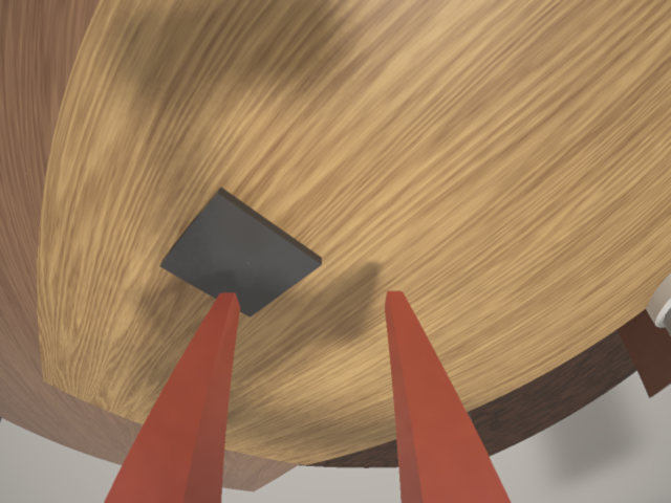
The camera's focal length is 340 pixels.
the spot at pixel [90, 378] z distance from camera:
0.273 metres
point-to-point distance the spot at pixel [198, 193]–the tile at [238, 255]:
0.035 metres
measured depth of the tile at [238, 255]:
0.155 metres
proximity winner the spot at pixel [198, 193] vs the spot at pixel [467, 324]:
the spot at pixel [198, 193]
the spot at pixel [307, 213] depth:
0.146 metres
